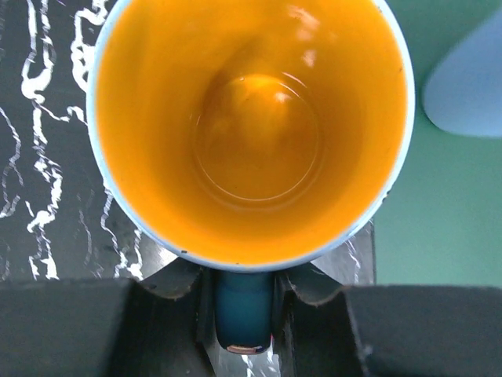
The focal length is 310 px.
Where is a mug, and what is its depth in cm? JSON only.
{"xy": [249, 121], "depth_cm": 15.0}
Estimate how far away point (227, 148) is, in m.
0.152
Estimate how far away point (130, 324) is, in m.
0.033
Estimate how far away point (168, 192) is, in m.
0.108
